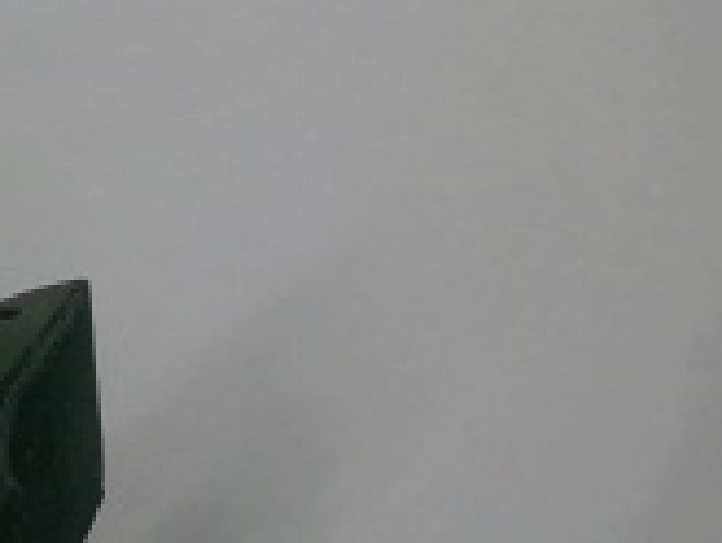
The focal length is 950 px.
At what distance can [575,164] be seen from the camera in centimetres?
21.6

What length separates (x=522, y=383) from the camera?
18.2cm

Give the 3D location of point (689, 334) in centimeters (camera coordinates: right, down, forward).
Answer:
(6.8, 1.3, 20.1)

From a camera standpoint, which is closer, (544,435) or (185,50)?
(544,435)

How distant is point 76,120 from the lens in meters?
0.182

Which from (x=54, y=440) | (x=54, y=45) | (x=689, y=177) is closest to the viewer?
(x=54, y=440)

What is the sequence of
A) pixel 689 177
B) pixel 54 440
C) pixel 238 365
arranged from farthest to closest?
1. pixel 689 177
2. pixel 238 365
3. pixel 54 440

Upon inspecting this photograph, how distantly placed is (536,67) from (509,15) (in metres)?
0.017

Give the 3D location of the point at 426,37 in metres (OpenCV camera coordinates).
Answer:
(0.015, -0.054, 0.223)

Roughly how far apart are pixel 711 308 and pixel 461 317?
0.059 m

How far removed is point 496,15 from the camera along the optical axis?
0.768 ft

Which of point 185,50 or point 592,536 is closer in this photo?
point 592,536

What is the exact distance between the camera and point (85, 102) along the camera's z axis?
7.27 inches

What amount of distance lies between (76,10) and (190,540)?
112 mm

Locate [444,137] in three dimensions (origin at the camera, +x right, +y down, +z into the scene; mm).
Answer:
(18, -29, 208)

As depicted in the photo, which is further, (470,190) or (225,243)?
(470,190)

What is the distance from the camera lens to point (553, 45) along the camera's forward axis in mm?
235

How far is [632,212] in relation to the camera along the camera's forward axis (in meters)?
0.214

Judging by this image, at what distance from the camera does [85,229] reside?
17.0 cm

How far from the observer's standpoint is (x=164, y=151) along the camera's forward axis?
7.26 inches

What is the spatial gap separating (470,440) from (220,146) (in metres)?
0.075

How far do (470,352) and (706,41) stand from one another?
124 mm

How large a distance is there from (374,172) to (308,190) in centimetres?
1.6
